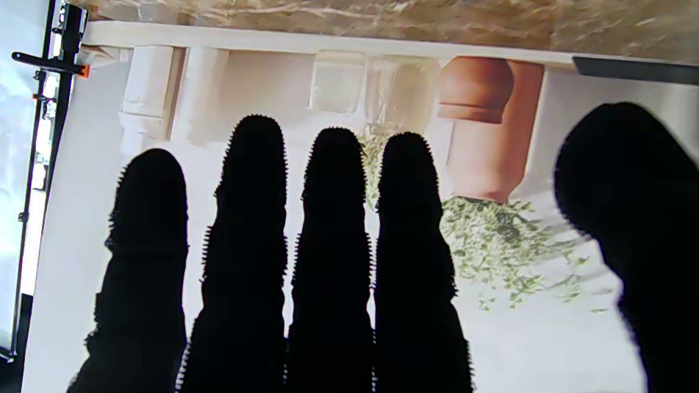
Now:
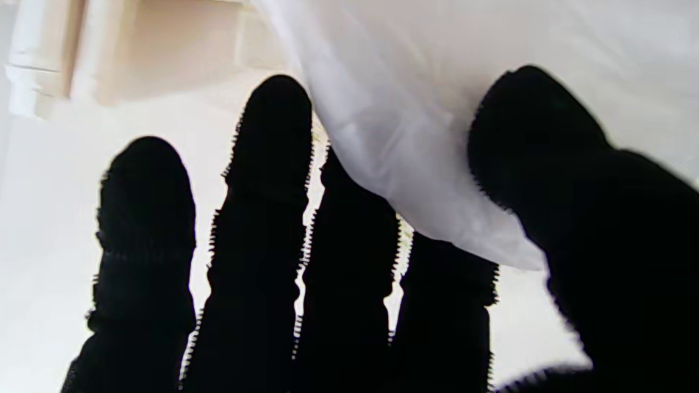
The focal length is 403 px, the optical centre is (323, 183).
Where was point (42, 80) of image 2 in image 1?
[148, 125]
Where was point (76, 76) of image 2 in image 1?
[174, 121]
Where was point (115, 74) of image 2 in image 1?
[206, 119]
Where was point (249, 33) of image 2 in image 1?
[322, 80]
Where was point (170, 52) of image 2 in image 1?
[253, 99]
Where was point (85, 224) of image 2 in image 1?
hidden
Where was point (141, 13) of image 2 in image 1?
[230, 66]
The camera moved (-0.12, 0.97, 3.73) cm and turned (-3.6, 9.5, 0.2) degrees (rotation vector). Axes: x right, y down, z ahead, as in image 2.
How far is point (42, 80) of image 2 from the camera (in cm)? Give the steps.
Same point in image 1: (148, 125)
Lens distortion: small
Without the rotation = (148, 125) rotated by (3.6, -9.5, -0.2) degrees = (59, 93)
Parallax in x = 59 - 42 = 17 px
Pixels from centre = 59 - 323 = -264 px
Depth = (focal length · move right - pixels from centre · move ahead) / parallax = (403 · (-0.12) - (-264) · 3.73) / 17 = (-48.36 - (-984.72)) / 17 = 936.36 / 17 = 55.1 cm
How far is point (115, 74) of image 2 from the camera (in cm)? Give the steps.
Same point in image 1: (206, 119)
Lens distortion: small
Without the rotation = (206, 119) rotated by (3.6, -9.5, -0.2) degrees = (127, 88)
Parallax in y = 88 - 74 = 14 px
Pixels from centre = 88 - 183 = -95 px
Depth = (focal length · move down - pixels from centre · move ahead) / parallax = (403 · 0.97 - (-95) · 3.73) / 14 = (390.91 - (-354.35)) / 14 = 745.26 / 14 = 53.2 cm
